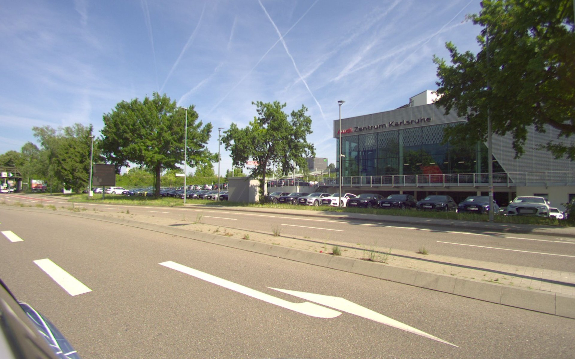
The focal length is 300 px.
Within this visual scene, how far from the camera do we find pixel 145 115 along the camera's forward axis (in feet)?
113

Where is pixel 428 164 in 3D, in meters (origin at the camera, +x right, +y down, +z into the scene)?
(24.93, -2.33, 51.19)

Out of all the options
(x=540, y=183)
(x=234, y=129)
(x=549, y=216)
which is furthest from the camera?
(x=540, y=183)

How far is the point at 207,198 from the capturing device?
120 ft

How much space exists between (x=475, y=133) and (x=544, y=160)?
52.8 feet

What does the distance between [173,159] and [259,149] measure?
61.1ft

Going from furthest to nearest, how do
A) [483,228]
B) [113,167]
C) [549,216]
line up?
[113,167] > [549,216] > [483,228]

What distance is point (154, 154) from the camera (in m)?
37.3

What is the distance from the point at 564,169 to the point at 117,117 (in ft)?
150

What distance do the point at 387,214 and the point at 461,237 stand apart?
324 inches

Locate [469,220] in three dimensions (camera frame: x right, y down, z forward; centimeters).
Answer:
(906, 197, 1449)

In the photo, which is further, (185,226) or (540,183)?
(540,183)

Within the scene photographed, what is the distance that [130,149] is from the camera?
34127 mm

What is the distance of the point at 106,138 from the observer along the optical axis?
36216 mm

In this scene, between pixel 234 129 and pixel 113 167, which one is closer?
pixel 234 129

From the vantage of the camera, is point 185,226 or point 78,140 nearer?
point 185,226

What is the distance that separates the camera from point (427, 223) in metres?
13.6

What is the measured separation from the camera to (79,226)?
1114 centimetres

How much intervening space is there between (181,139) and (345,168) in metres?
37.3

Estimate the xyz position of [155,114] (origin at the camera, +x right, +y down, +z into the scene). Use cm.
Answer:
(-1758, -854, 4120)

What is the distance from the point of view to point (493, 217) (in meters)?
13.8

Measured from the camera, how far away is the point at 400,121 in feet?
120

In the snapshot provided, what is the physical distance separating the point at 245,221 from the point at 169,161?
25461 mm
